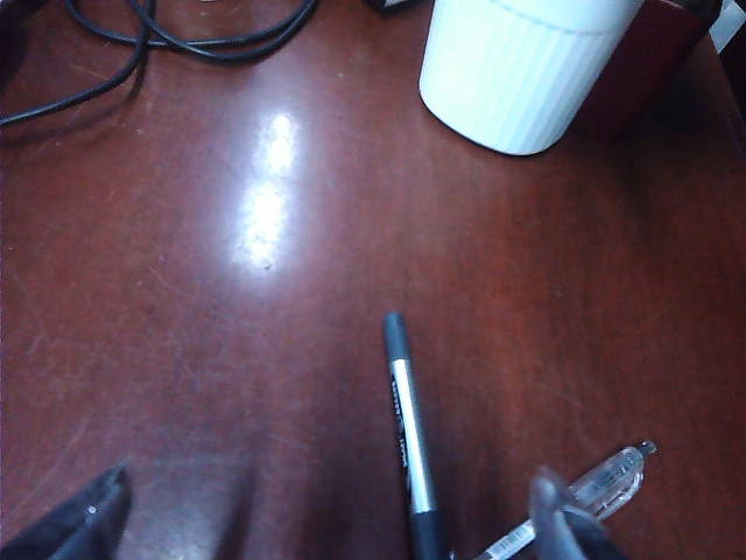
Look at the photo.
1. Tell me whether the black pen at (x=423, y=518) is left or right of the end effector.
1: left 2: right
2
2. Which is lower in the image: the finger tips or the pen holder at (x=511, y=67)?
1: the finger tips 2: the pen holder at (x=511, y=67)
1
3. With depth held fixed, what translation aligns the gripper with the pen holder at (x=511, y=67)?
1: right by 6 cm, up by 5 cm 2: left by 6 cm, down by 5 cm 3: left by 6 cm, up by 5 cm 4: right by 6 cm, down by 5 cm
1
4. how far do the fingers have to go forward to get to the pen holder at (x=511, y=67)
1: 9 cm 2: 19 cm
2
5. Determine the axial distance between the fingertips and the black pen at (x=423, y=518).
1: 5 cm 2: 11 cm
1
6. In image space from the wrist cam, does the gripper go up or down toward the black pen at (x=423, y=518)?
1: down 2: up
1
